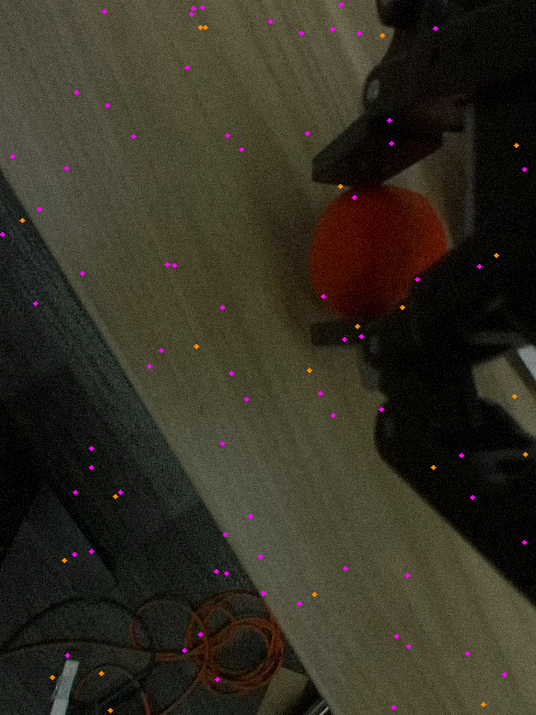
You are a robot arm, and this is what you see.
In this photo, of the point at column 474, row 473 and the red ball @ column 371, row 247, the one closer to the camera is the point at column 474, row 473.
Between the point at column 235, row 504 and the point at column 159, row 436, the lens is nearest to the point at column 235, row 504.
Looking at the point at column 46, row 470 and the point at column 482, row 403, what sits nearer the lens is the point at column 482, row 403.
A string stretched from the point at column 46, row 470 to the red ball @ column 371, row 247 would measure 116.3 cm.
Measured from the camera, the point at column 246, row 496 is 18.7 cm away.
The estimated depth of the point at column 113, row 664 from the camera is 122.3 cm.
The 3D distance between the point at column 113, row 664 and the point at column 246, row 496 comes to 126.0 cm.
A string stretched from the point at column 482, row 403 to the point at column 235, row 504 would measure 9.7 cm.
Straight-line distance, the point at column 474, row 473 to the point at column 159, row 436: 120.2 cm.
